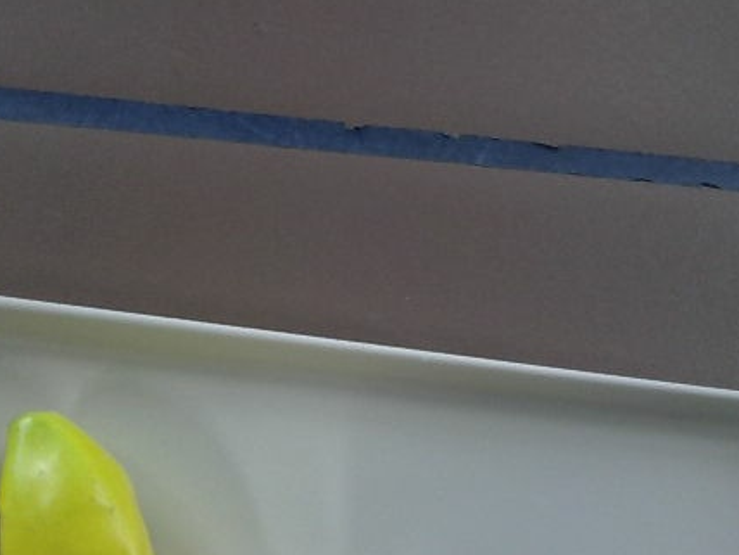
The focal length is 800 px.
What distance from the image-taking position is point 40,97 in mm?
228

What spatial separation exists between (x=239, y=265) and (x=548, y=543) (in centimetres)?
11.6

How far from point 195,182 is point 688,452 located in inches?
6.46

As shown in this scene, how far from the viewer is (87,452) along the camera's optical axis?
185mm

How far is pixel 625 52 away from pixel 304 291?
0.448 ft

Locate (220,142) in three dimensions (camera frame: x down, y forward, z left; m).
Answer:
(-0.039, 0.235, 0.044)

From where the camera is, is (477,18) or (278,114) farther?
(477,18)

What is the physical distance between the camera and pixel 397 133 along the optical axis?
0.25 m

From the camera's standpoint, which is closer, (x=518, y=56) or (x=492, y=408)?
(x=492, y=408)

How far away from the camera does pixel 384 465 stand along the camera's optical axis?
0.720ft

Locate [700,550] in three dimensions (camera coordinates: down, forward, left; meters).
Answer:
(0.079, 0.230, -0.095)

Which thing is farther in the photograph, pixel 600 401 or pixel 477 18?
pixel 477 18

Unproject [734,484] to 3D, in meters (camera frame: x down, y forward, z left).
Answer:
(0.061, 0.237, -0.108)

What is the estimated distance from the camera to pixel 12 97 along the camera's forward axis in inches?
8.92

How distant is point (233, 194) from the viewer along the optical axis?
0.23 meters

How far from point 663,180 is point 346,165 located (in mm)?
104

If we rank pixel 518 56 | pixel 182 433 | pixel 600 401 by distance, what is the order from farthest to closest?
1. pixel 518 56
2. pixel 600 401
3. pixel 182 433

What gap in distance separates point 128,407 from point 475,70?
14.7 centimetres

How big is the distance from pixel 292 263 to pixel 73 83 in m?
0.08

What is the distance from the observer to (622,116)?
263 millimetres

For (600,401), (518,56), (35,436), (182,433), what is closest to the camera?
(35,436)

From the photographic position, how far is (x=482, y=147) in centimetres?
25.1

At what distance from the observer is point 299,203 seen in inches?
9.26
